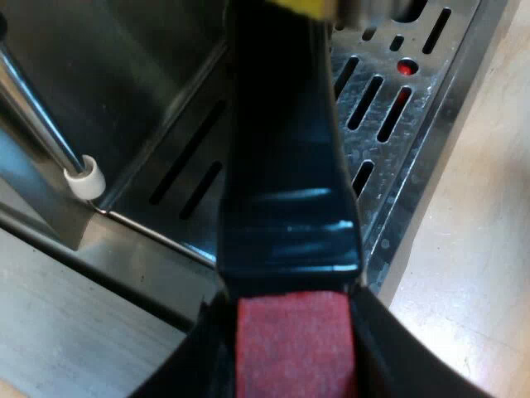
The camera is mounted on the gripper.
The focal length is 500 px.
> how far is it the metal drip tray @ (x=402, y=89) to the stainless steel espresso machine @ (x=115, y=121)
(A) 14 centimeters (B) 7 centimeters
(A)
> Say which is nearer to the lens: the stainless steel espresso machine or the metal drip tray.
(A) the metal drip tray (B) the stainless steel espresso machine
(B)
